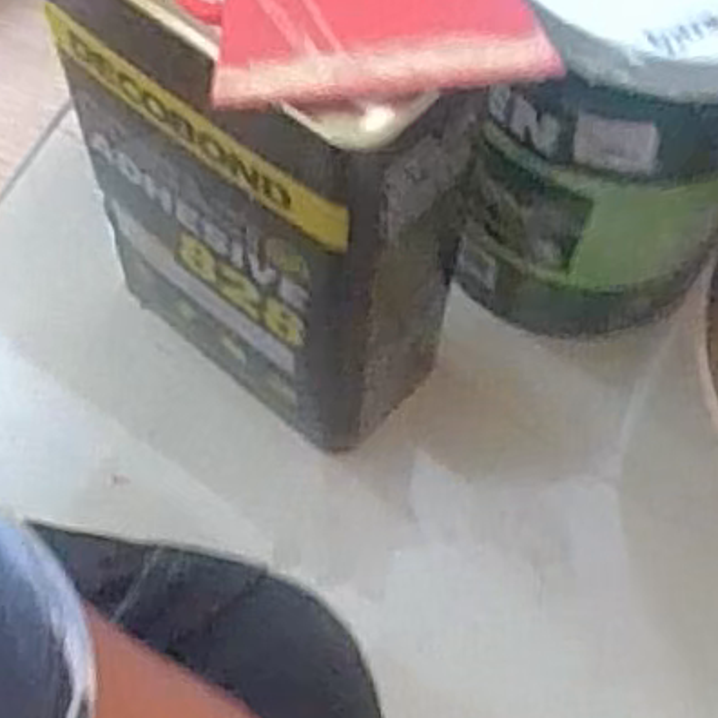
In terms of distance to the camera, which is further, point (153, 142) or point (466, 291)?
point (466, 291)

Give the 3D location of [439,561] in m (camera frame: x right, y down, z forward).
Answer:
(0.040, 0.102, 0.548)

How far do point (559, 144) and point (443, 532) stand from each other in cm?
19.7

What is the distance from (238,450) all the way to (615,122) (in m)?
0.246

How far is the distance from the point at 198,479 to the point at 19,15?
0.321 meters

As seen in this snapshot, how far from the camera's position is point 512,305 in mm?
612

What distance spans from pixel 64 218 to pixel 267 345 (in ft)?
0.676

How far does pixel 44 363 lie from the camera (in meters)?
0.608

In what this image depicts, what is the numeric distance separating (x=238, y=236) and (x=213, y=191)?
0.024m

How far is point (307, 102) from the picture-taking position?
14.28 inches

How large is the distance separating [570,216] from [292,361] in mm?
145

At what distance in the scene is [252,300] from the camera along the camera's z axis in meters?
0.491

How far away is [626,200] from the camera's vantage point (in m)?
0.500

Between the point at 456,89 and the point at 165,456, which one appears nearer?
the point at 456,89

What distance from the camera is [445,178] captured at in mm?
428

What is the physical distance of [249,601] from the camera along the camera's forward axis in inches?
13.74

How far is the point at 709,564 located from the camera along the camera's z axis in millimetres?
538

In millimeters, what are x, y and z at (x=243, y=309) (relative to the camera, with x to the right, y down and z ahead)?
(-52, -22, 503)

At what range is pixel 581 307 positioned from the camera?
1.988 ft

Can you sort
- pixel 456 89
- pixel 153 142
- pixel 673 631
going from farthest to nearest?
pixel 673 631 → pixel 153 142 → pixel 456 89

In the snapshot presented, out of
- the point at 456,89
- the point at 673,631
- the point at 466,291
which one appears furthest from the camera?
the point at 466,291

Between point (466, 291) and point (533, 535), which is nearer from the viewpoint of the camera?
point (533, 535)

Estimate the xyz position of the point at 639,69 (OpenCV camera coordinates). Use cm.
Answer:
(10.5, -10.8, 42.7)
